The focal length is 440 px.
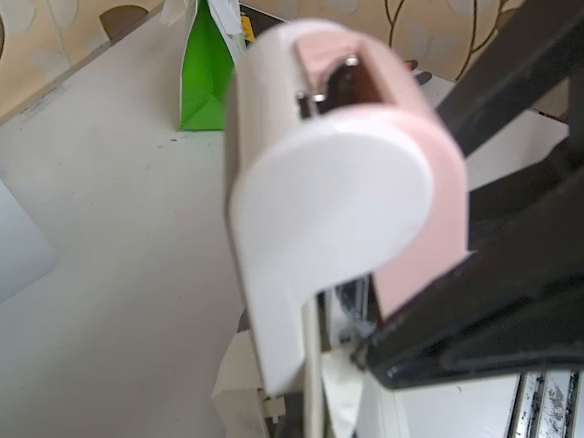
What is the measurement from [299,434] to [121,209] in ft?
1.604

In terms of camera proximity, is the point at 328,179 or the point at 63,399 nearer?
the point at 328,179

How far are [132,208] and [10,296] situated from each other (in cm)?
14.3

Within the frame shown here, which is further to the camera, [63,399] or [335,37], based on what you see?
[63,399]

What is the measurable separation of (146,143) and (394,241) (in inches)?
22.53

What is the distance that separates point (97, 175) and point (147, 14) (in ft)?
1.222

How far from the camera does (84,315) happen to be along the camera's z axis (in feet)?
1.497

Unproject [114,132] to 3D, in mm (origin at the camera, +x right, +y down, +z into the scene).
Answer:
(-237, -111, 595)

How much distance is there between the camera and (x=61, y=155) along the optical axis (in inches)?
22.59

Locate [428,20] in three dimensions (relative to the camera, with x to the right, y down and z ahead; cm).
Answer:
(22.9, -31.1, 69.5)

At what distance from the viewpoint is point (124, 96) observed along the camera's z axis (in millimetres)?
637

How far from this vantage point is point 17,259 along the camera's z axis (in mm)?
453

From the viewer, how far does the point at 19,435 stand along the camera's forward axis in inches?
15.67

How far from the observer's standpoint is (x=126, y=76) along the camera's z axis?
662 mm

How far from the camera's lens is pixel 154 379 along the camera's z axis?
16.57 inches

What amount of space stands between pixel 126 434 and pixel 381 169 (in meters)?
0.417

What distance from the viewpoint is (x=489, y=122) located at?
0.082 metres

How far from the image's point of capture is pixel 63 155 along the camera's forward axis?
0.574 m

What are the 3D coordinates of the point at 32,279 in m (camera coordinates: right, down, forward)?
(-0.268, 0.057, 0.473)

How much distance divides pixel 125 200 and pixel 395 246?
519mm
